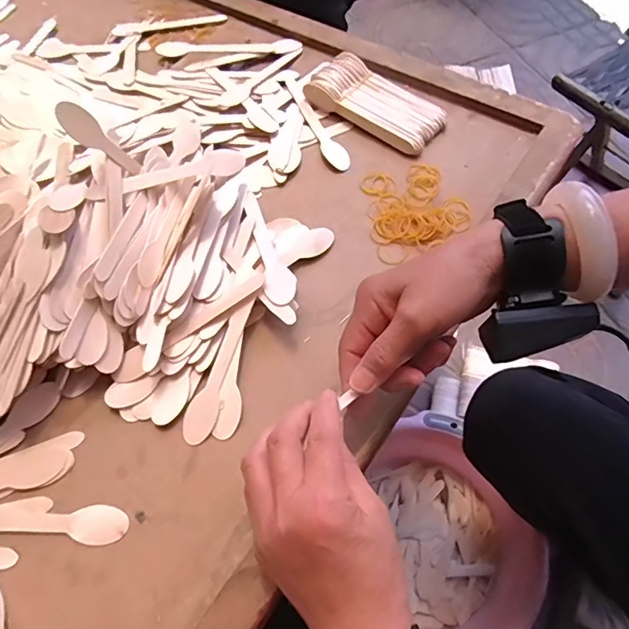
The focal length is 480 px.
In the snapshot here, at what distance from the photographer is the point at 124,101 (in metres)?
0.58

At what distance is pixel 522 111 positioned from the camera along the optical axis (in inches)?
21.34

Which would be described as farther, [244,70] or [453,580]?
[453,580]

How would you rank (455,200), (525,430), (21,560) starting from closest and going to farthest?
(21,560) → (525,430) → (455,200)

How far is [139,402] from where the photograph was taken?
419 millimetres

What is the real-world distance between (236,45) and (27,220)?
37.7 centimetres

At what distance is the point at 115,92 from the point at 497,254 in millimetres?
515

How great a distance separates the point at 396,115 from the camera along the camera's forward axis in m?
0.55

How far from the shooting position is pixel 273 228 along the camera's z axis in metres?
0.50

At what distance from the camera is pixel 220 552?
14.02 inches

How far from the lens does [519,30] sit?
4.639 feet

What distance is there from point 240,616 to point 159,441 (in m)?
0.15

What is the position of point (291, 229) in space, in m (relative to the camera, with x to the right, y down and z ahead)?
(-0.024, -0.088, 0.495)

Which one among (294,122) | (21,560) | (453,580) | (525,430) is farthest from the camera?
(453,580)

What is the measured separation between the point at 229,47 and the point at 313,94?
160mm

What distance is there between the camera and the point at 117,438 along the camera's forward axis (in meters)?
0.41

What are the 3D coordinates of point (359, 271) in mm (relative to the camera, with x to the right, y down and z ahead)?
(44, -42, 471)

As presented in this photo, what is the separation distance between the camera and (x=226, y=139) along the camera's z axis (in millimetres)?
563

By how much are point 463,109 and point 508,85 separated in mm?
713

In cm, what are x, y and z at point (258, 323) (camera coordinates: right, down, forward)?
(-5.2, 0.8, 44.6)

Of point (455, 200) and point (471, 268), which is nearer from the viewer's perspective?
point (471, 268)

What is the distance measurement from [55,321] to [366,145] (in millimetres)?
371

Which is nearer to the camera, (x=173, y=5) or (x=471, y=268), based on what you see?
(x=471, y=268)
